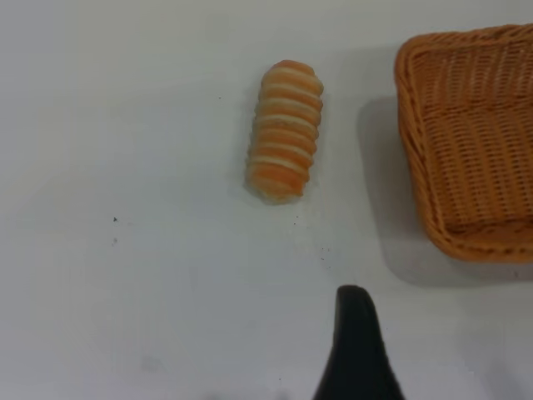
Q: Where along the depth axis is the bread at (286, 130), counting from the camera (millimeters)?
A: 476 mm.
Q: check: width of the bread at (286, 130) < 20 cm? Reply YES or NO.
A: YES
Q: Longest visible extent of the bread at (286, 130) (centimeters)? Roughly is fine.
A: Somewhere around 15 cm.
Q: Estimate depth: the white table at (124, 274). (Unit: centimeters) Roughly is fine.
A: The camera is 45 cm from the white table at (124, 274).
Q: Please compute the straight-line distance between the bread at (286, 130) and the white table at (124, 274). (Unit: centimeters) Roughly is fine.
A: My estimate is 20 cm.
